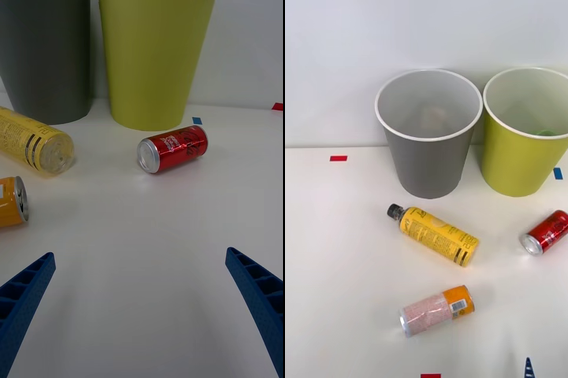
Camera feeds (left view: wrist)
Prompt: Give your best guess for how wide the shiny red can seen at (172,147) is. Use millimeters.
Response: 51 mm.

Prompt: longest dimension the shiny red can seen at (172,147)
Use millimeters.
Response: 115 mm.

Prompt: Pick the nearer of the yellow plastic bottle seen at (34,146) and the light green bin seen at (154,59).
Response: The yellow plastic bottle.

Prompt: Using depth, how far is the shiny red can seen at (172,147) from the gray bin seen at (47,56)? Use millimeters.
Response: 259 mm.

